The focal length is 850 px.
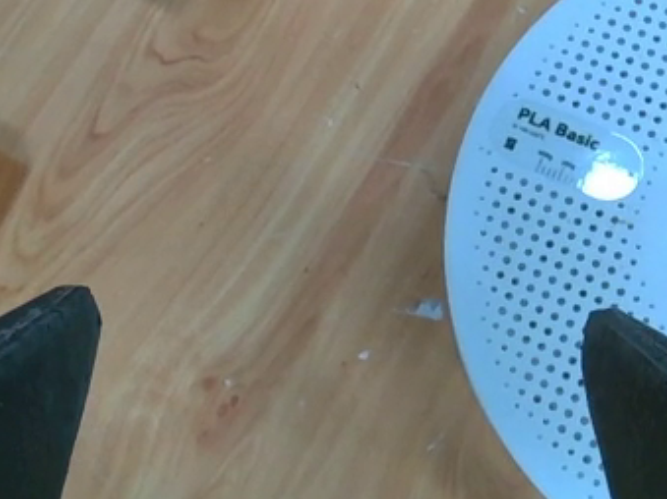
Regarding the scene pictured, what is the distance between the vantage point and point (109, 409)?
0.322 meters

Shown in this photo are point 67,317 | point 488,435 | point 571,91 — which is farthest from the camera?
point 488,435

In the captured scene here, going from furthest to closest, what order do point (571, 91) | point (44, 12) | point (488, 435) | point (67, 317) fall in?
1. point (44, 12)
2. point (488, 435)
3. point (571, 91)
4. point (67, 317)

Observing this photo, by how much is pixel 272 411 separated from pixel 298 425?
11 millimetres

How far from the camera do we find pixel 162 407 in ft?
1.046

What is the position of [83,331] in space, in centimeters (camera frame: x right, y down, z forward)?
(-4.3, 1.4, 14.6)

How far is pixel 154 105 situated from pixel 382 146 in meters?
0.093

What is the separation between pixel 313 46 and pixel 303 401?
137 millimetres

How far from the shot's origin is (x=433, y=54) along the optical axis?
32.4 cm

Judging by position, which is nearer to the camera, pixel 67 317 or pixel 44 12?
pixel 67 317

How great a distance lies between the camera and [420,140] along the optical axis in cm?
32.0

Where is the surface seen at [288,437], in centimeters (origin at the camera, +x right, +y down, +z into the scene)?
(-1.6, 6.8, 31.1)

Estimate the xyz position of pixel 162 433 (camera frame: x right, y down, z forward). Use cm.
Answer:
(-6.3, 6.8, 31.7)

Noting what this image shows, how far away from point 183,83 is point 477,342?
0.167m

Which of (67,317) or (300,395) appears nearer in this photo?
(67,317)

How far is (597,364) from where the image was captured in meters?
0.140

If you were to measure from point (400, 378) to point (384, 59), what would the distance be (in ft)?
0.397

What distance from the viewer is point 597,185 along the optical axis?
0.795 ft

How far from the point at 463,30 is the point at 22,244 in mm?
192

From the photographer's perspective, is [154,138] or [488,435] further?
[154,138]

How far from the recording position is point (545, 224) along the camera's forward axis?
9.56 inches

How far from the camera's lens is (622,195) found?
24.1cm

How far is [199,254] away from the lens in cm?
32.6
